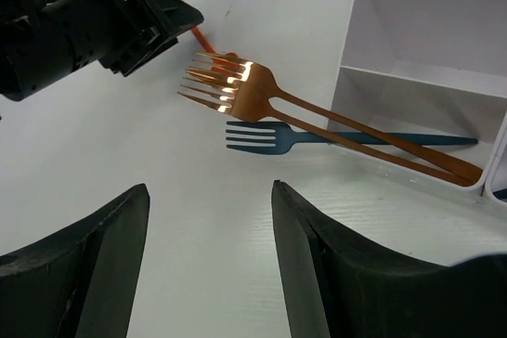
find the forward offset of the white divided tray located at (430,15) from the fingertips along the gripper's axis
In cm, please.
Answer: 11.6 centimeters
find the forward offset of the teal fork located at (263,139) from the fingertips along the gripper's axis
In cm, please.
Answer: 8.0 centimeters
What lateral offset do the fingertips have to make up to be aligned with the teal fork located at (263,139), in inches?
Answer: 1.3 inches right
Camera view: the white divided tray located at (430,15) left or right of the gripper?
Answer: right
